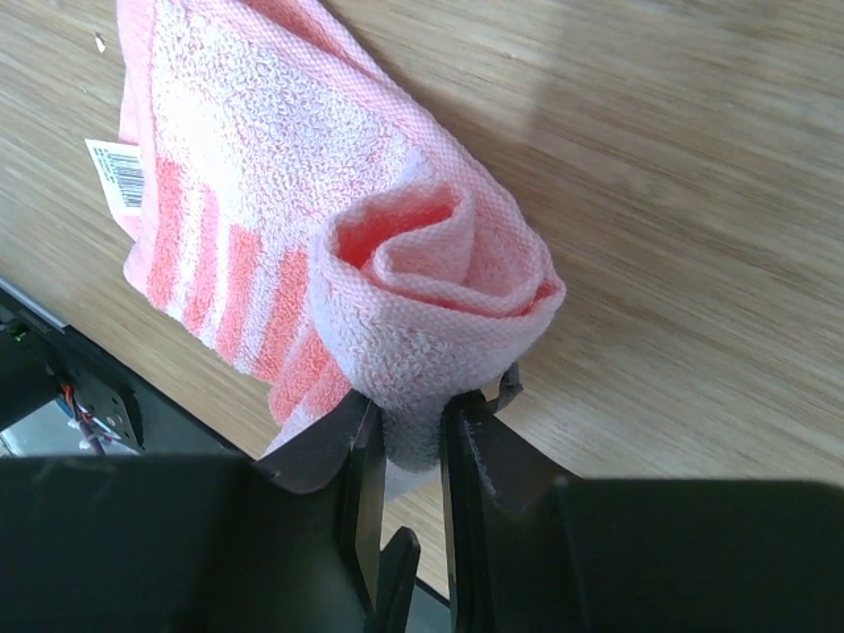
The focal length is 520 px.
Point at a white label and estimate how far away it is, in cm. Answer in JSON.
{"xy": [115, 158], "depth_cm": 20.4}
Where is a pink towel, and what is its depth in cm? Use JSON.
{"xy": [335, 263], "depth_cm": 10.7}
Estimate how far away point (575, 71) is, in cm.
10.6
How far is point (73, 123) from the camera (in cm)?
21.8
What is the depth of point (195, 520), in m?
0.032
